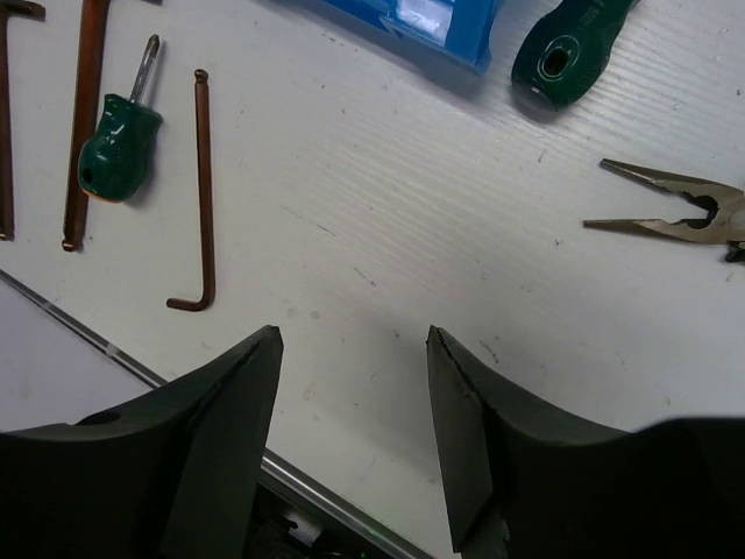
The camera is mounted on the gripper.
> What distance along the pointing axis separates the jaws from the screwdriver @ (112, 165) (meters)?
0.133 m from the fingertips.
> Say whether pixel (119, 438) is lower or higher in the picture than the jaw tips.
Pixel (119, 438) is lower in the picture.
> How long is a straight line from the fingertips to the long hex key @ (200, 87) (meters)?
The fingertips are 0.190 m from the long hex key @ (200, 87).
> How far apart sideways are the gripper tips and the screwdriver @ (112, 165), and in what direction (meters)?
About 0.143 m to the left, I think.
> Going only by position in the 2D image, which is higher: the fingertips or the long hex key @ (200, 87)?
In the 2D image, the long hex key @ (200, 87) appears higher than the fingertips.
